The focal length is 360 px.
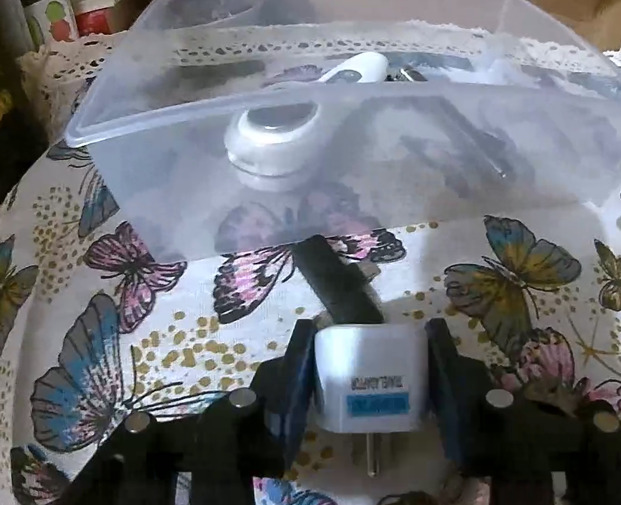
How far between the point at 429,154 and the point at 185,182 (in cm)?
8.3

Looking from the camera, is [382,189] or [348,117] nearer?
[348,117]

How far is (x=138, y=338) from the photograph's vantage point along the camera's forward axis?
0.415ft

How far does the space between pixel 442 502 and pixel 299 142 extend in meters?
0.12

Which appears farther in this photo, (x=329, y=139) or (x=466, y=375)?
(x=329, y=139)

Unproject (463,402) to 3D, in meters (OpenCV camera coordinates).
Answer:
(0.034, 0.036, 0.074)

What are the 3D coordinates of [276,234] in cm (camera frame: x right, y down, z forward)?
(-1.4, -0.7, 14.3)

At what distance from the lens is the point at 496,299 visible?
0.443 feet

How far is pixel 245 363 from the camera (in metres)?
0.12

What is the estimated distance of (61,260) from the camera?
5.73 inches

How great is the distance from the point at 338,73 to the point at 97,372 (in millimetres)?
196

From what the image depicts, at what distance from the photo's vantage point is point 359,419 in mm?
93

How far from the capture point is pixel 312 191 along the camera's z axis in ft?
0.41

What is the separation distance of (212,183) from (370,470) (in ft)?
0.35

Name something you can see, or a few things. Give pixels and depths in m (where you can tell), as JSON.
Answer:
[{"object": "white travel adapter", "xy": [365, 387], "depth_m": 0.093}, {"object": "clear plastic box", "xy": [577, 164]}]

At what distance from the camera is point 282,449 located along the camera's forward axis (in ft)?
0.23

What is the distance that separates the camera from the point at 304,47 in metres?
0.24

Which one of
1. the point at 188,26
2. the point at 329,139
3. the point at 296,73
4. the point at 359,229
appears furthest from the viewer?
the point at 296,73
